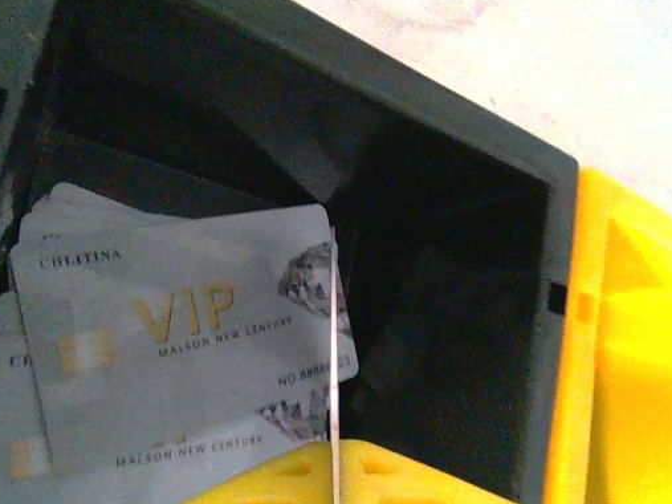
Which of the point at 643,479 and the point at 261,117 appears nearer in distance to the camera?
the point at 261,117

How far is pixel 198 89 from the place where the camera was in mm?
99

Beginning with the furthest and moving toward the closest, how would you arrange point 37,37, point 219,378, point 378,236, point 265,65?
point 378,236
point 219,378
point 265,65
point 37,37

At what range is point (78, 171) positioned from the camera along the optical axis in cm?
13.2

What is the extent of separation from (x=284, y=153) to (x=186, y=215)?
3.9 cm

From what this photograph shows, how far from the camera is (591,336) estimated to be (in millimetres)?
119

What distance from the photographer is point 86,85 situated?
4.12 inches

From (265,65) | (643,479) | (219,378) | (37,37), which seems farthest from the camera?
(643,479)

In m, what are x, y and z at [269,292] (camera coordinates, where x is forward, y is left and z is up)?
(0.147, 0.019, -0.011)

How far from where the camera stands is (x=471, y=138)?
0.11m

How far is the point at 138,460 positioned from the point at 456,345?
0.274 ft

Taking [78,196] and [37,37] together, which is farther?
[78,196]

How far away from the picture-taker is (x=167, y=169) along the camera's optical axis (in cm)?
14.4

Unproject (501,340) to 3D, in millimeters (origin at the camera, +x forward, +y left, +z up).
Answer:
(117, -37, -20)

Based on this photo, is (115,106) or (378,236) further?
(378,236)

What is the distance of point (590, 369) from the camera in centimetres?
11.8

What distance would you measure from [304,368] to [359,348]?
0.02 meters

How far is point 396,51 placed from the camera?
202 mm

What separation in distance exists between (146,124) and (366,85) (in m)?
0.06

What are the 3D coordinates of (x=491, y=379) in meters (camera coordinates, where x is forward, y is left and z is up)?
(0.117, -0.035, -0.029)

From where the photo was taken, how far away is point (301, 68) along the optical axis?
88 mm

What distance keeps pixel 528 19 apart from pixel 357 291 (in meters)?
0.17

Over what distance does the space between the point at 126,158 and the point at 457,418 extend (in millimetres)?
107
